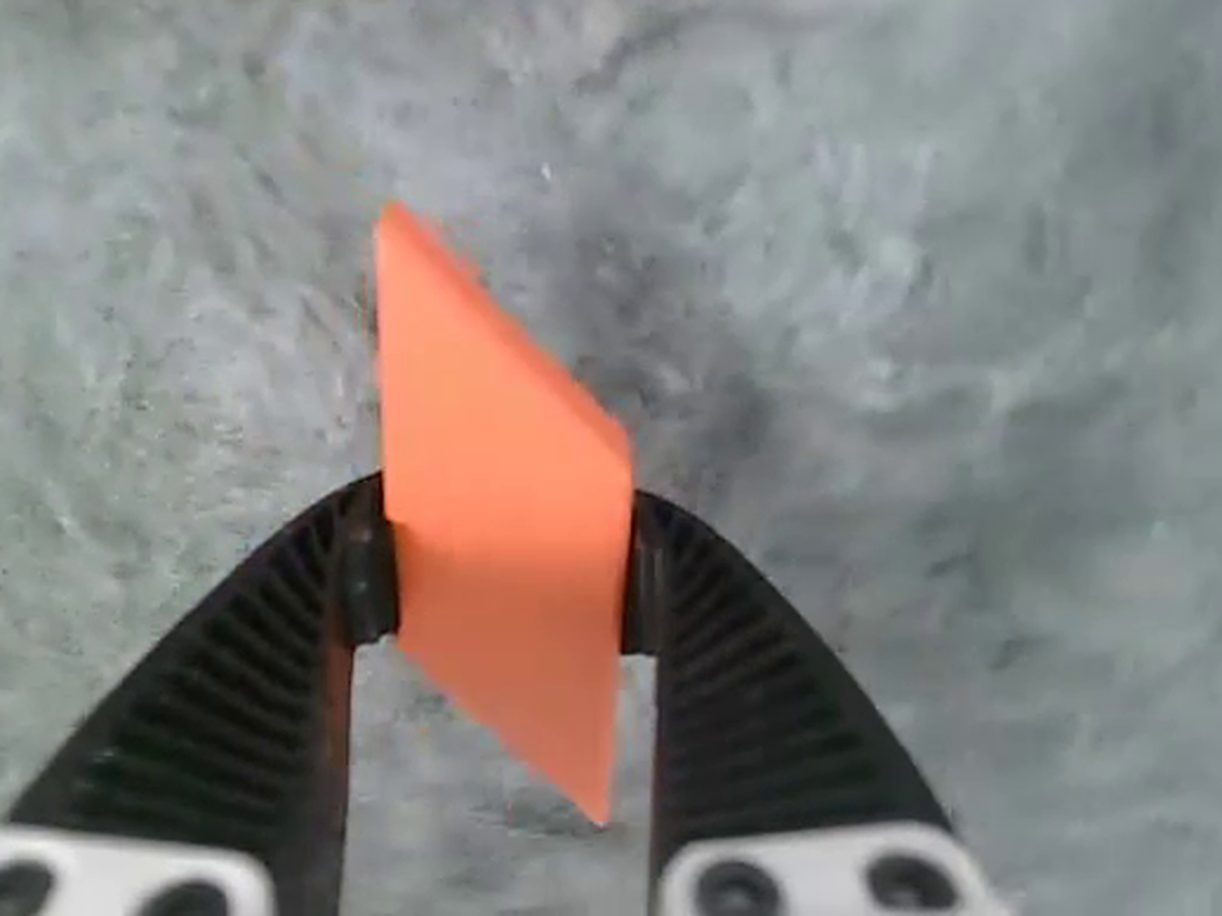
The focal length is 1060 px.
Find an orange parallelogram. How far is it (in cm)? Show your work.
Position in the image: (507, 469)
Edge pixels: (388, 519), (630, 508)
Span in pixels = sqrt((630 - 388)**2 + (519 - 508)**2) = 242 px
Actual span ~ 2.8 cm
Depth = focal length * actual span / span in pixels = 1060 * 2.8 / 242 = 12.3 cm
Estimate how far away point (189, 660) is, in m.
0.10
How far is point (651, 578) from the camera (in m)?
0.12
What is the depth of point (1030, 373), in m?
0.15
